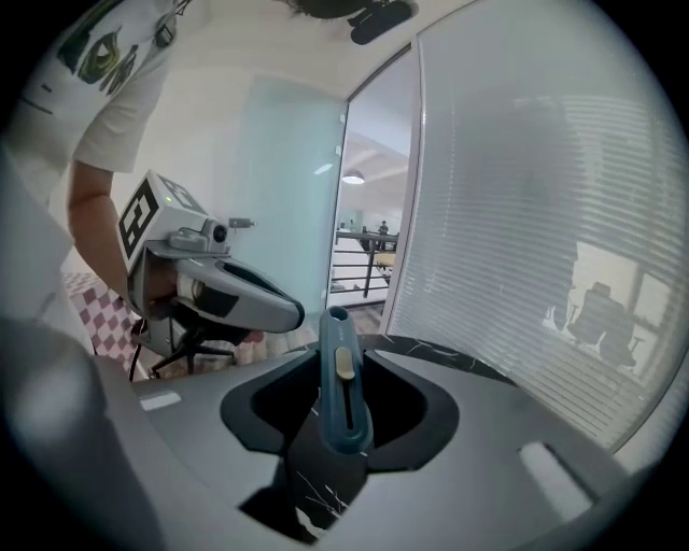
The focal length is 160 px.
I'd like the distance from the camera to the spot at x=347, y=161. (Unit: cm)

133.0 centimeters

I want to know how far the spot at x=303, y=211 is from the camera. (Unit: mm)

1344 millimeters

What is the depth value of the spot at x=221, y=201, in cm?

107.0 centimeters

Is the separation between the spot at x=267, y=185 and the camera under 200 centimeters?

yes

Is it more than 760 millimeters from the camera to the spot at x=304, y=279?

yes

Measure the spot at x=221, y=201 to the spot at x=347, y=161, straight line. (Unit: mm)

1149 millimeters

